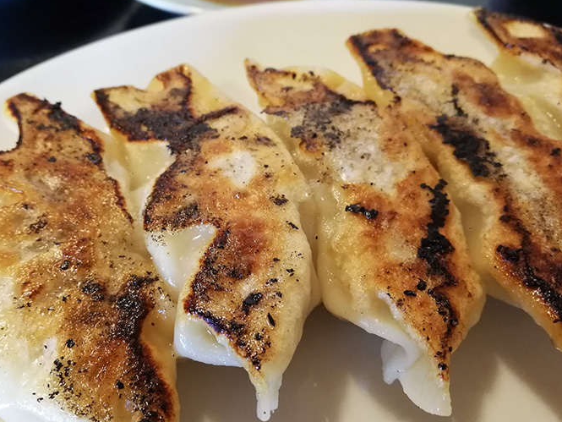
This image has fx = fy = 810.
Prompt: What gripper opening do I need for the browned dumpling crust at (237, 217)?
Response: 1.5 inches

Prompt: What's the distance from my viewpoint to the browned dumpling crust at (237, 217)?
Response: 7.1 inches

